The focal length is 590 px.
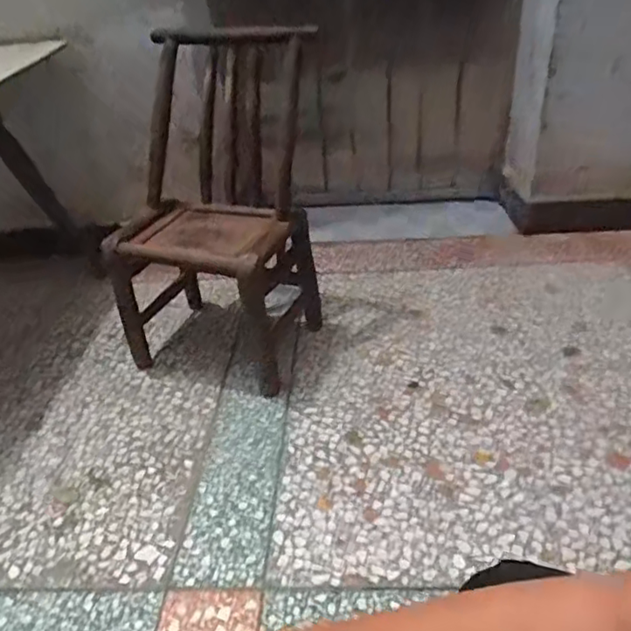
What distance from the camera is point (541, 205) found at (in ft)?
5.461

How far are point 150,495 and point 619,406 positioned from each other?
89.4 cm

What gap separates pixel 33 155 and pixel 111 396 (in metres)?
0.680

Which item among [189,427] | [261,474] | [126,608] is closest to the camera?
[126,608]

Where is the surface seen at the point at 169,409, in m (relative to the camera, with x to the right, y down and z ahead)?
(-0.303, 0.195, 1.228)

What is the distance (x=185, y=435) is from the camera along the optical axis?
3.810ft

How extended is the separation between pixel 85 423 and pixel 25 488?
0.171m

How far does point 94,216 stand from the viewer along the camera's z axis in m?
1.641

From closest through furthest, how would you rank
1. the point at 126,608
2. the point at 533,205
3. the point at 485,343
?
the point at 126,608 → the point at 485,343 → the point at 533,205

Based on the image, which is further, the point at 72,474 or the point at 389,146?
the point at 389,146

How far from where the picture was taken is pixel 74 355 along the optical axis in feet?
4.684

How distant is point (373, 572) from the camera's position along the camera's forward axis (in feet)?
2.985

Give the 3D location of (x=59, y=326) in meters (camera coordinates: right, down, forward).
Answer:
(-0.632, 0.027, 1.467)

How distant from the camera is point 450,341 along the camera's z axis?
1.337 meters

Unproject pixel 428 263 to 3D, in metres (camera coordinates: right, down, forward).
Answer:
(0.305, -0.140, 1.601)

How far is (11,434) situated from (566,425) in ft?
3.610

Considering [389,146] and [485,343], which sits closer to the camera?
[485,343]

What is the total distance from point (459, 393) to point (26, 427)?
0.886 metres

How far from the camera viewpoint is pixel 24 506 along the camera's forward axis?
41.58 inches

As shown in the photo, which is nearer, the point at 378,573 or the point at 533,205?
the point at 378,573

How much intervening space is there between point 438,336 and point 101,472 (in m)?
0.760

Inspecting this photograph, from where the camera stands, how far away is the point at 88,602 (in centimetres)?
90.0

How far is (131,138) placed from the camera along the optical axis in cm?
148.2
